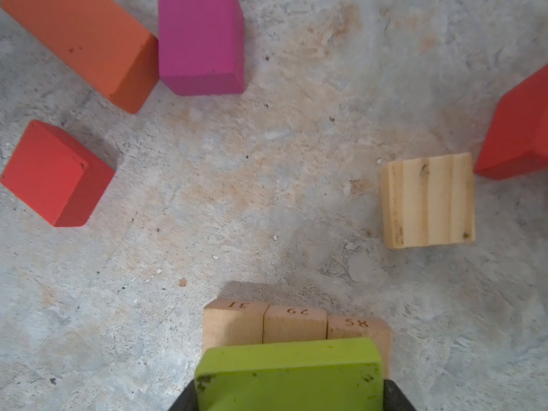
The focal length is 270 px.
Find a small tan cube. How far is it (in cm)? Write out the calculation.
Location: (428, 186)
Edge pixels: (424, 158), (432, 244)
Apparent size = √((432 − 424)² + (244 − 158)²) = 86 px
Physical size ≈ 3.0 cm
Depth = focal length × physical size / apparent size = 270 × 3.0 / 86 = 9.4 cm
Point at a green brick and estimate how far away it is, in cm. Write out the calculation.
Location: (292, 396)
Edge pixels: (198, 402), (383, 390)
Apparent size = √((383 − 198)² + (402 − 390)²) = 185 px
Physical size ≈ 5.9 cm
Depth = focal length × physical size / apparent size = 270 × 5.9 / 185 = 8.6 cm
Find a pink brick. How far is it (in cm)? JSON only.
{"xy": [200, 14], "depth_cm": 9.9}
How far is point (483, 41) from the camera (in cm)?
10.6
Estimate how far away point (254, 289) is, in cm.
12.0
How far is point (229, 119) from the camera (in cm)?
11.6
